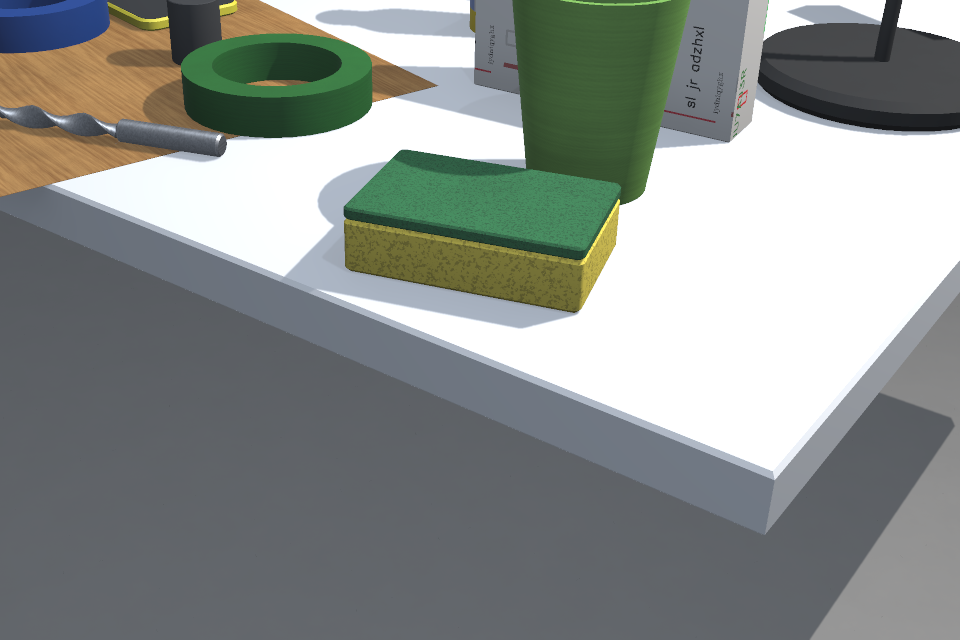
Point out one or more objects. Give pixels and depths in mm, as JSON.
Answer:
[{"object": "sponge", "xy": [483, 229], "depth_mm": 563}]

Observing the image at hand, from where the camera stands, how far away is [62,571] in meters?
1.526

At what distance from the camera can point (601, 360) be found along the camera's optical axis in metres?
0.535

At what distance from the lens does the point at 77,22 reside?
0.847 metres

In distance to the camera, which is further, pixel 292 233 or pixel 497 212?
pixel 292 233

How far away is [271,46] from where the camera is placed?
79.5 centimetres

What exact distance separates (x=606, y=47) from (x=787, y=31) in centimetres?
30.2

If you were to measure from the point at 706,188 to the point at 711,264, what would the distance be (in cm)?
8.7

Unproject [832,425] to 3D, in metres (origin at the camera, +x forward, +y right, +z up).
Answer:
(0.518, 0.141, -0.042)

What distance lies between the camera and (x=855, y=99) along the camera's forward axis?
760mm

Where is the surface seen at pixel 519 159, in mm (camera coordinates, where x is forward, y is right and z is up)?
(711, 22, 88)

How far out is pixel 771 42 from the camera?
0.842 meters

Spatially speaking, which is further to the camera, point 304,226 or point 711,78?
point 711,78

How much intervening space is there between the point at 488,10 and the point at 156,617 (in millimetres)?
938

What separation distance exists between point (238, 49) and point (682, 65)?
0.877 feet

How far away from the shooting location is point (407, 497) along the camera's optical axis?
1.665 m

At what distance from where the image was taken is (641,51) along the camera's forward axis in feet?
2.006

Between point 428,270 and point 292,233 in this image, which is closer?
point 428,270
